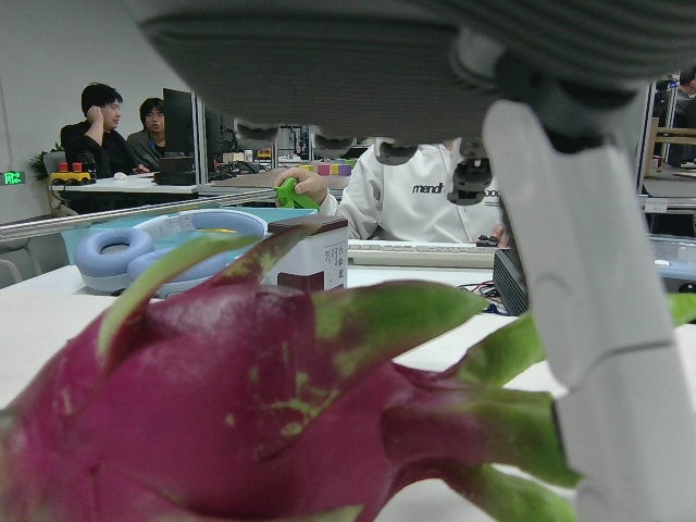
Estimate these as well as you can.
In terms of depth, which comes first from the camera: point column 431, row 22 or point column 376, row 332?
A) point column 376, row 332 B) point column 431, row 22
B
Point column 87, row 351 is it farther from camera than point column 295, row 202?
A) Yes B) No
B
Compute the depth of point column 600, row 110 in camera coordinates.
A) 31 cm B) 7 cm C) 15 cm D) 68 cm
B
Point column 412, row 236 is how far from the camera?
A) 80 cm B) 202 cm C) 127 cm D) 50 cm
C
depth of point column 586, row 270
A) 7 cm B) 12 cm C) 4 cm D) 21 cm
A
how far between point column 87, row 351 and point column 376, row 332
A) 4 cm B) 16 cm C) 34 cm D) 8 cm
D
